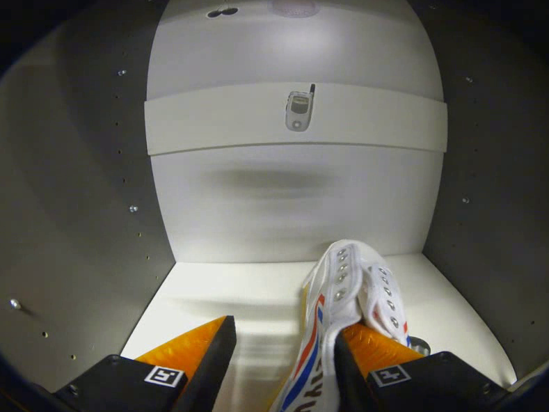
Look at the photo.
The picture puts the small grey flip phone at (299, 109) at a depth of 0.204 m.
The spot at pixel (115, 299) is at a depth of 0.144 m.
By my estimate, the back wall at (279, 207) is 0.246 m from the camera.
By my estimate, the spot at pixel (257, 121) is 0.210 m from the camera.
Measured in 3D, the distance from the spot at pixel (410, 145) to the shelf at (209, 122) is 0.214 m.
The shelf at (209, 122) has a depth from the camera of 0.210 m.
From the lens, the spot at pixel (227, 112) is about 0.206 m away.
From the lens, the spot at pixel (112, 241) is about 0.159 m away.
